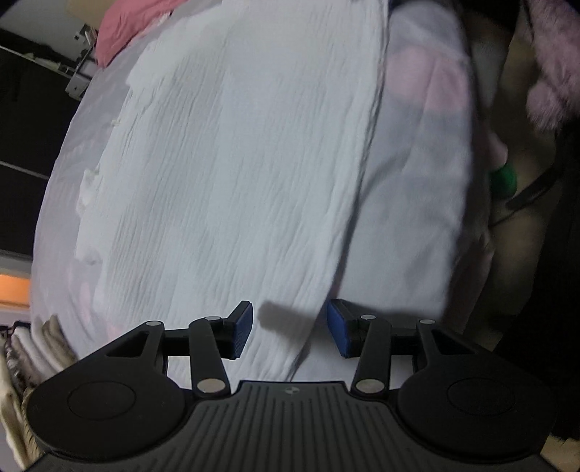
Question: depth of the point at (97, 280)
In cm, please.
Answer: Around 34.2 centimeters.

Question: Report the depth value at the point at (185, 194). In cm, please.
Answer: Around 24.6 centimeters.

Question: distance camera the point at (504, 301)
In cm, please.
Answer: Around 41.1 centimeters.

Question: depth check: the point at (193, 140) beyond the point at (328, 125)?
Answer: Yes.

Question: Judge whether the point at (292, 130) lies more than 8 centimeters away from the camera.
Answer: Yes.

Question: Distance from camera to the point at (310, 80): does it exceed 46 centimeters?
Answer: No.

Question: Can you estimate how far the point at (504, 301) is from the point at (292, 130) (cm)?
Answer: Around 52.2 centimeters.

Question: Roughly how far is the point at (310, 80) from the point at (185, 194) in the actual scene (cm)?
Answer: Around 15.9 centimeters.

